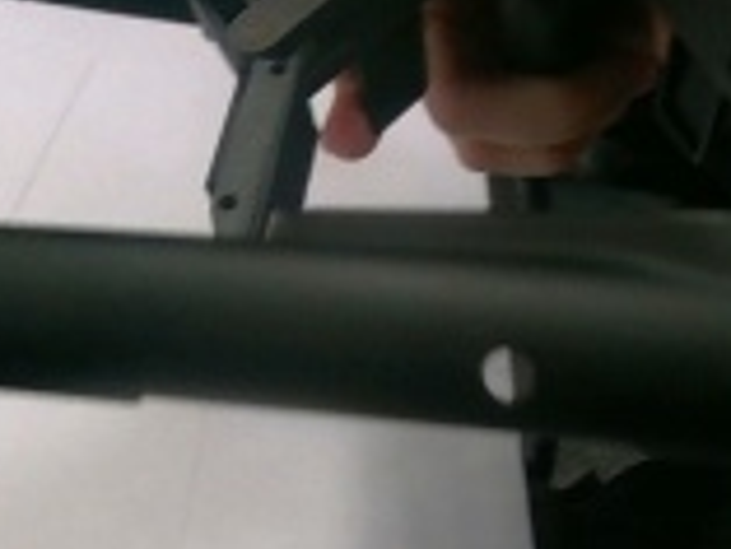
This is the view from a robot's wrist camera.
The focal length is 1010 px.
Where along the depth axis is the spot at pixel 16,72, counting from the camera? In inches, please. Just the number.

19.6

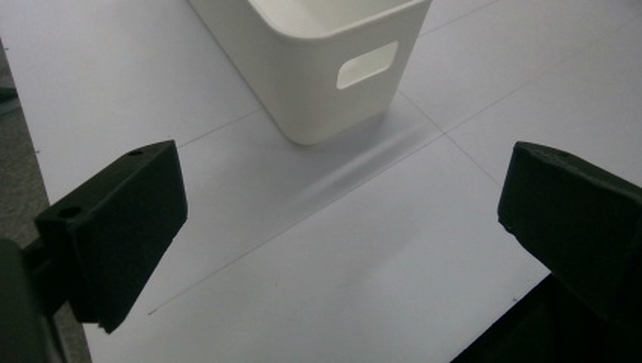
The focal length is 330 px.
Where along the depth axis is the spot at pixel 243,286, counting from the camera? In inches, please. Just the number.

7.1

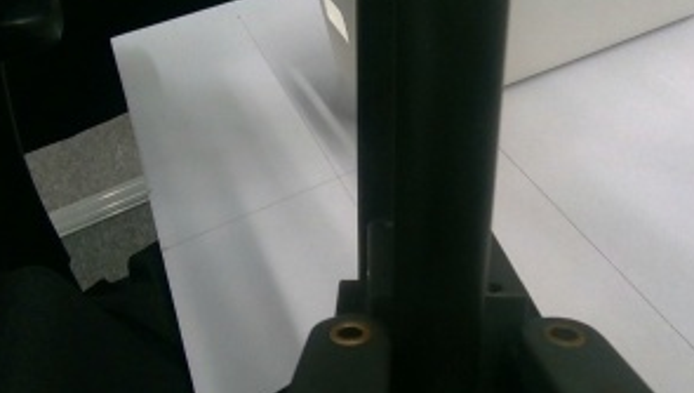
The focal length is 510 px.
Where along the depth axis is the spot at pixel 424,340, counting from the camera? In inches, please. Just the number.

2.7

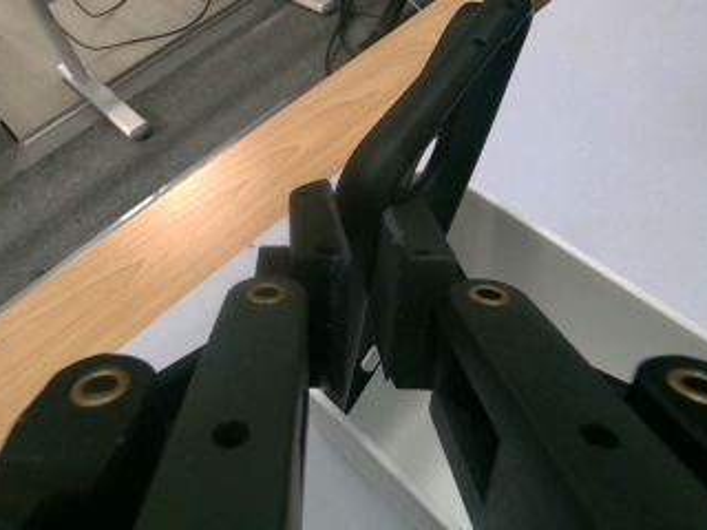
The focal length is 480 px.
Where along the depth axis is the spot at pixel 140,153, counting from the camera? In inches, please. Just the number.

51.5

